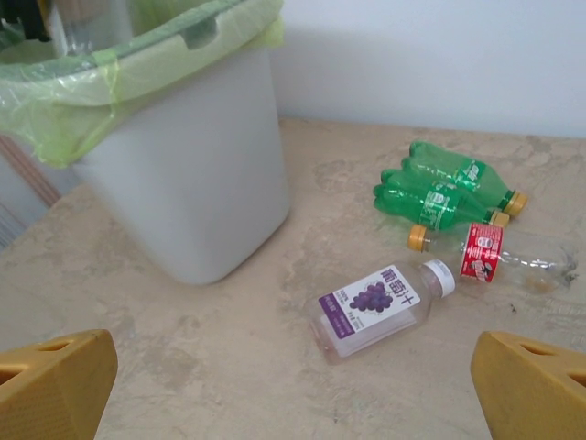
If I want a cropped picture showing the red label at (482, 252) without the purple grape label at (380, 307), should I cut from the right or left side? -> Left.
If the red label at (482, 252) were stacked directly on top of the purple grape label at (380, 307), which way would the red label at (482, 252) have to shift sideways in the image: left or right? -> Left.
